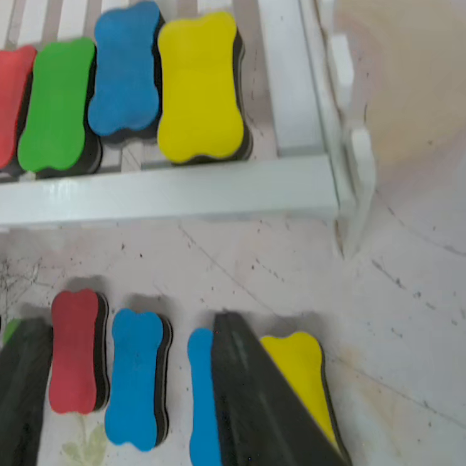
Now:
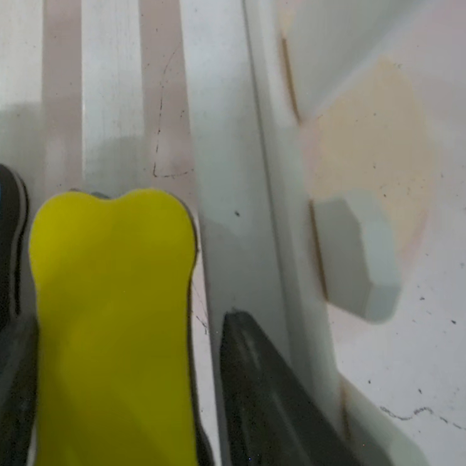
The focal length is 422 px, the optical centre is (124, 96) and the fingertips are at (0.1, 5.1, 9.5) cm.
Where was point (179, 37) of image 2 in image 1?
out of view
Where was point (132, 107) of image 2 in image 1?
out of view
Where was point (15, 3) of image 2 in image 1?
out of view
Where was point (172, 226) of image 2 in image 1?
[225, 25]
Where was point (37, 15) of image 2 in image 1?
out of view
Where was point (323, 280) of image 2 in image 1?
[322, 32]
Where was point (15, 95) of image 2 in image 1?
out of view
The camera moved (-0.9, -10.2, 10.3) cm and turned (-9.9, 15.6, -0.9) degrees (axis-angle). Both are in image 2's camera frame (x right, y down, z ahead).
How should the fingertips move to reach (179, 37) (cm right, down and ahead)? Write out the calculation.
Match in image 1: out of view, so can't triangulate
Depth ≈ 13.2 cm
Right of the camera = (x − centre x) × depth / focal length = (179 − 124) × 13.2 / 422 = 1.7 cm
Down from the camera = (y − centre y) × depth / focal length = (37 − 96) × 13.2 / 422 = -1.8 cm
Offset = (right, down, depth) − fingertips = (1.7, -1.8, 13.2) − (0.1, 5.1, 9.5) = (1.6, -6.9, 3.7) cm
Between the fingers? no
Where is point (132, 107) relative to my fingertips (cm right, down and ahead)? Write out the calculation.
Match in image 1: out of view, so can't triangulate
Depth ≈ 12.6 cm
Right of the camera = (x − centre x) × depth / focal length = (132 − 124) × 12.6 / 422 = 0.2 cm
Down from the camera = (y − centre y) × depth / focal length = (107 − 96) × 12.6 / 422 = 0.3 cm
Offset = (right, down, depth) − fingertips = (0.2, 0.3, 12.6) − (0.1, 5.1, 9.5) = (0.1, -4.8, 3.1) cm
Between the fingers? no
